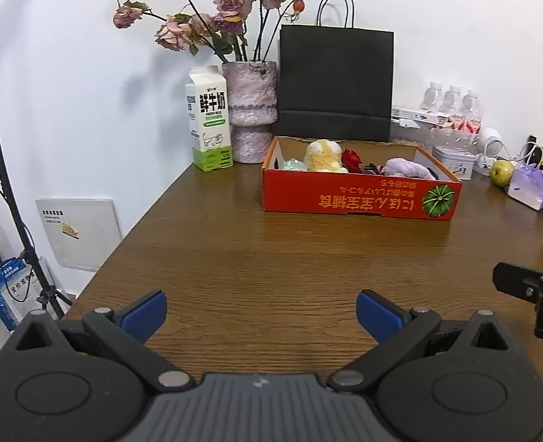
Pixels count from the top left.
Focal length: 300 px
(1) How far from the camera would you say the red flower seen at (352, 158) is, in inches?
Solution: 19.1 inches
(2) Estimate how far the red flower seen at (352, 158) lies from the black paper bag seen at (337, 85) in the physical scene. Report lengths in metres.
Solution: 0.211 metres
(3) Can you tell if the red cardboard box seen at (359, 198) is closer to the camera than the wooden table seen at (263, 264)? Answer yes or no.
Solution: No
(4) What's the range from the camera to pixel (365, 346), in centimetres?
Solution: 24.1 centimetres
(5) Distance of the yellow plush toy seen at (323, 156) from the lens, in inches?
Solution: 18.3 inches
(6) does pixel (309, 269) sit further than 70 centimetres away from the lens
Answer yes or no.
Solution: No
